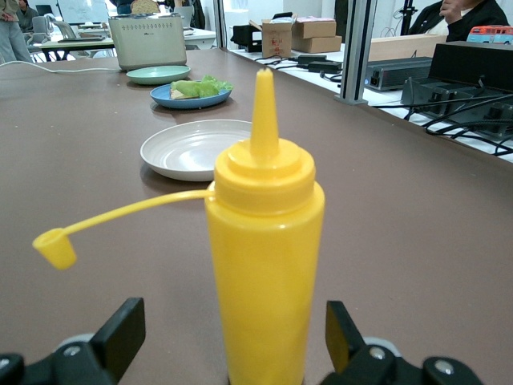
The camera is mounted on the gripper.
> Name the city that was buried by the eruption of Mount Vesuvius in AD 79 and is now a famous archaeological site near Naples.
The city was Pompeii.
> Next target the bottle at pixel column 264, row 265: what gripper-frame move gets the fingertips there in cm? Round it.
1 cm to the right, 4 cm up and 5 cm back to get there.
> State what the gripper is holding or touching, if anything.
It doesn't appear to be holding anything; its fingers are open, with gaps on either side of the bottle between them.
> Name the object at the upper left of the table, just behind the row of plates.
A toaster with bread in it
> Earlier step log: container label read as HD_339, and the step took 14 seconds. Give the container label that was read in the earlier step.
The container label was read as HD_339.
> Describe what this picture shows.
A yellow squeeze bottle stands between two dark gripper fingers on a brown table, with plates and other items behind it and a cluttered workspace in the background.
